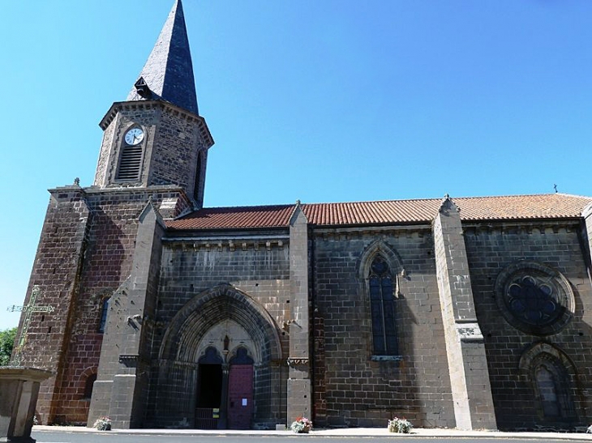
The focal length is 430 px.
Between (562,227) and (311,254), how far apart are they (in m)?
10.2

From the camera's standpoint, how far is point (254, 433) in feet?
42.9

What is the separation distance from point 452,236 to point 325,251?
199 inches

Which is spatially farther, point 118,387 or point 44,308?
point 44,308

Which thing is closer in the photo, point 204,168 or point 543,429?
point 543,429

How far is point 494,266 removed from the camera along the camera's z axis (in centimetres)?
1705

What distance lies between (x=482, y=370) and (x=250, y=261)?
372 inches

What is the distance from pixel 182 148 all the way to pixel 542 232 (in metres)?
17.8

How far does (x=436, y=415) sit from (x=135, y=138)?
19.3m

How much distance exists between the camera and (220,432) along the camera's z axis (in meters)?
13.7

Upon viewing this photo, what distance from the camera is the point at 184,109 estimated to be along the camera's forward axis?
23875 mm

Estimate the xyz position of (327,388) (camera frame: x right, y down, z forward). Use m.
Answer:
(1.15, 6.13, 15.77)

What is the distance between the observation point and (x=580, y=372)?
15062mm

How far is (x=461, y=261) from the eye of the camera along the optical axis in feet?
52.2

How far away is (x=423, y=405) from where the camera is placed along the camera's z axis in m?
15.2

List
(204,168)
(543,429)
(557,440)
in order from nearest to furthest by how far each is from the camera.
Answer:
(557,440) < (543,429) < (204,168)

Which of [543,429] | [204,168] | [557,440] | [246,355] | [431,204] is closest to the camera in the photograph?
[557,440]

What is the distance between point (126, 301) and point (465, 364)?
1274cm

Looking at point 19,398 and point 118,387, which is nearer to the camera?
point 19,398

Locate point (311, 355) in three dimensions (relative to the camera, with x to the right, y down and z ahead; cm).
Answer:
(60, 507, 1617)

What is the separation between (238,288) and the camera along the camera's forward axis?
17516 mm

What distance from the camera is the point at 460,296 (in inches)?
606

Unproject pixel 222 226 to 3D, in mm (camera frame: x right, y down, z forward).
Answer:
(-3243, 215, 18984)
